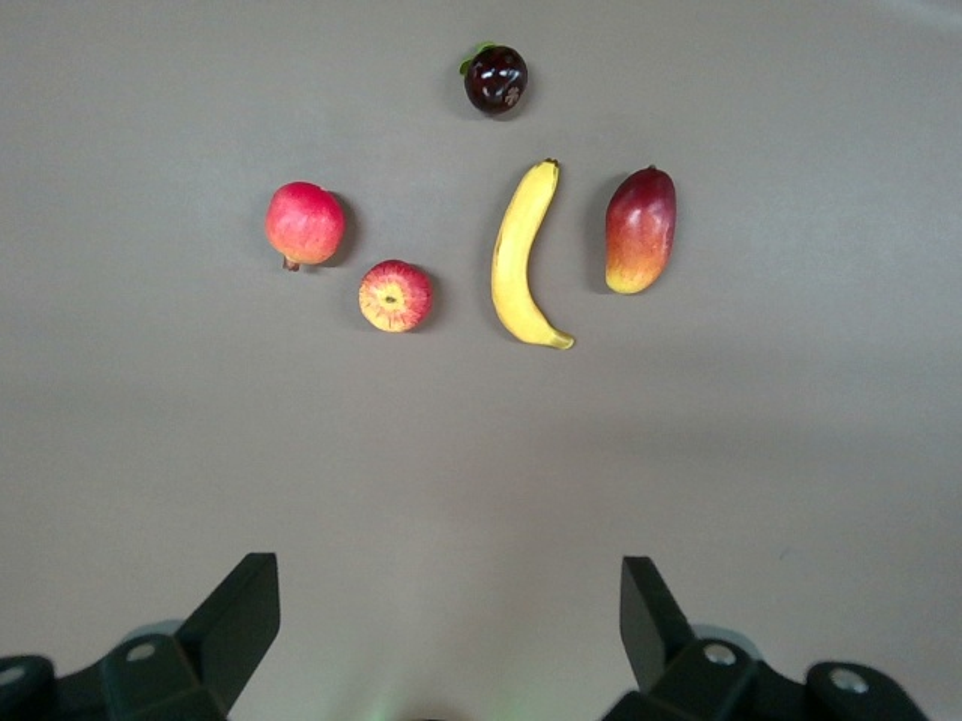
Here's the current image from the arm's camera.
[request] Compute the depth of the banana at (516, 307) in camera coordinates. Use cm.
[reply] That's 59.0 cm.
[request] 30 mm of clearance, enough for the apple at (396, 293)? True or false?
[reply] False.
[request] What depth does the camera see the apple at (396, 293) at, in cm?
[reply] Around 56.7 cm.
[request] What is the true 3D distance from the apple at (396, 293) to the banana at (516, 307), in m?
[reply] About 0.121 m, straight-line.
